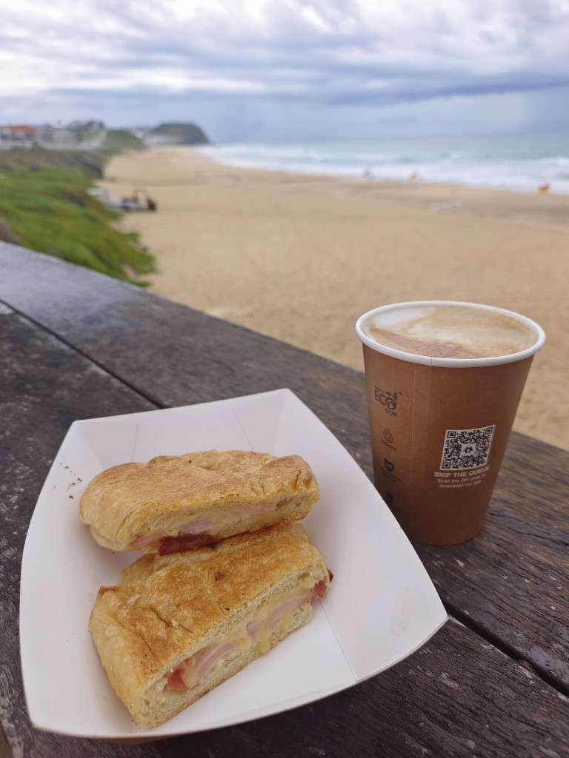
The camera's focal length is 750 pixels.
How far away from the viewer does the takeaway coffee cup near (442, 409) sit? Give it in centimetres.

34.6 centimetres

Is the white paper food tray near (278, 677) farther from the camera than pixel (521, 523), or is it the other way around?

pixel (521, 523)

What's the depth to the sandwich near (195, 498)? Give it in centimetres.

32.1 centimetres

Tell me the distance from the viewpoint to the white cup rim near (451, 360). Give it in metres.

0.334 metres

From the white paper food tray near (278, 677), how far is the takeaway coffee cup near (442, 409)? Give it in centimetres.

13.8 centimetres

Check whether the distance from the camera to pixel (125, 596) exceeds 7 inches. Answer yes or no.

yes

